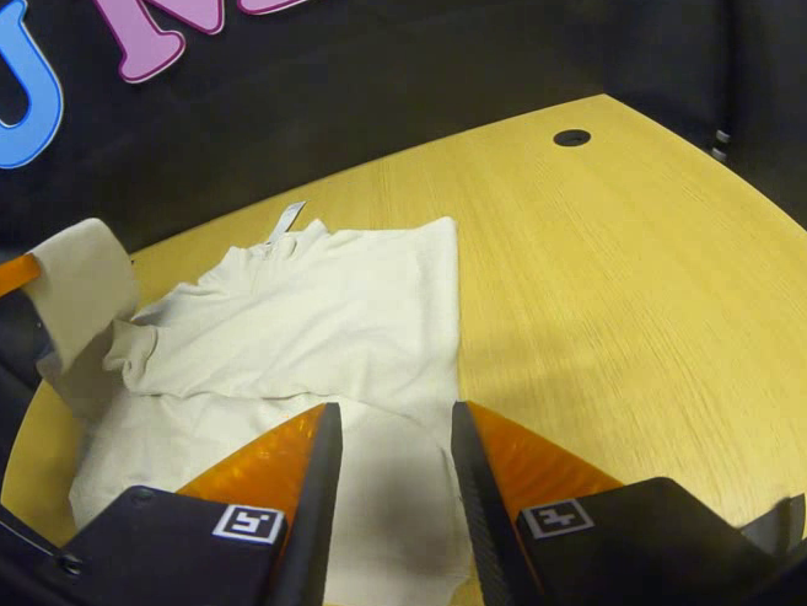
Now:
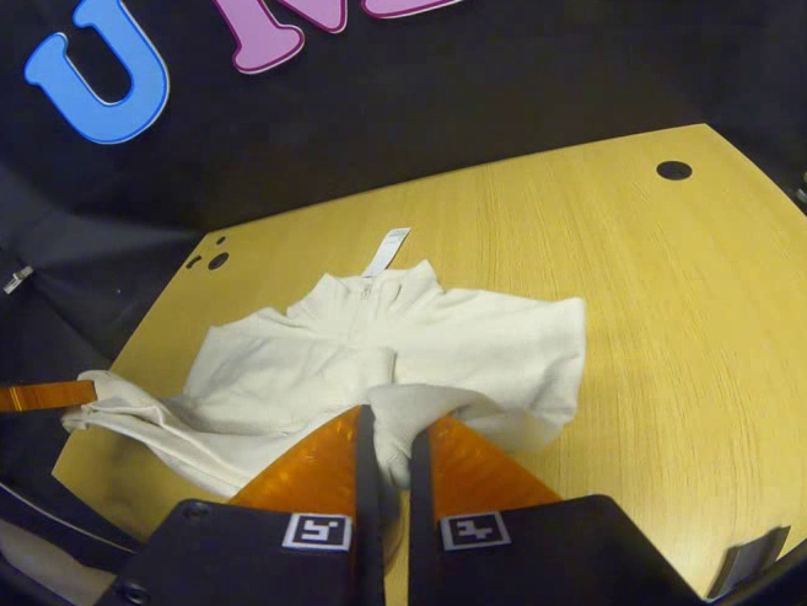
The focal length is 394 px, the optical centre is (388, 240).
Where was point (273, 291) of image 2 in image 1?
[185, 278]
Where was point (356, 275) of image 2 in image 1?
[259, 244]
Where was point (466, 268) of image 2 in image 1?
[353, 220]
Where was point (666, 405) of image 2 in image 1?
[550, 291]
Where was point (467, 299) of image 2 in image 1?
[352, 238]
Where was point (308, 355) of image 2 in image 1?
[217, 310]
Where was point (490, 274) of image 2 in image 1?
[374, 220]
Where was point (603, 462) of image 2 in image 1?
[496, 349]
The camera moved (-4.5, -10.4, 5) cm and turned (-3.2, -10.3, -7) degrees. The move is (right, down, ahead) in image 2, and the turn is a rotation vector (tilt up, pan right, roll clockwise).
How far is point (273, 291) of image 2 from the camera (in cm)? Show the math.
Same point in image 1: (185, 278)
Lens distortion: too large to triangulate
Depth by eye ≈ 62.5 cm
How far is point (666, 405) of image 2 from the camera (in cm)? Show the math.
Same point in image 1: (550, 291)
Lens distortion: too large to triangulate
Depth by eye ≈ 24.5 cm
